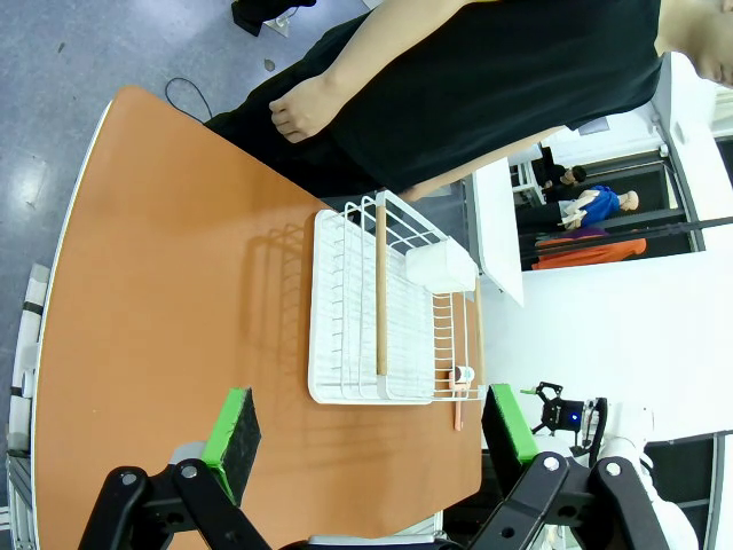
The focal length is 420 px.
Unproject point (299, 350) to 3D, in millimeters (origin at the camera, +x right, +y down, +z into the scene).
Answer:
(-95, 98, 579)

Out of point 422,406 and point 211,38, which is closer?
point 422,406

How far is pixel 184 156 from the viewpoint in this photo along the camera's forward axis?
0.457m

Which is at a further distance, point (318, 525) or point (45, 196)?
point (45, 196)

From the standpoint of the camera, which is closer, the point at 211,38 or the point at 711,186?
the point at 211,38

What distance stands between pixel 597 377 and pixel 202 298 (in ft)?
5.706

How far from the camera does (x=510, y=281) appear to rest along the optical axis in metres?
1.706

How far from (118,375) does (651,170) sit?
3877mm

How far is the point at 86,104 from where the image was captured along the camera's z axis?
3.490 ft

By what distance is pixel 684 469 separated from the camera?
125.5 centimetres

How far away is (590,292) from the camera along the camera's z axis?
1775mm

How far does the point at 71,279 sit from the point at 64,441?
15.2 cm

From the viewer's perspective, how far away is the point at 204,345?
0.444m

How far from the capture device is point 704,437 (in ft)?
3.968

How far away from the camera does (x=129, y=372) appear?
14.15 inches

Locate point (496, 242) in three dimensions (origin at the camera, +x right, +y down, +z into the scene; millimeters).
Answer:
(530, -158, 1630)

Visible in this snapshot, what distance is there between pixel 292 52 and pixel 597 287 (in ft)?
6.631

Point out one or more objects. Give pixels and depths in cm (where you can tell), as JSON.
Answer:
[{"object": "table", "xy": [172, 298], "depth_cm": 41.9}, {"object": "rack", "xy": [378, 304]}, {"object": "roller", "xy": [460, 390], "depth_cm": 95.8}]
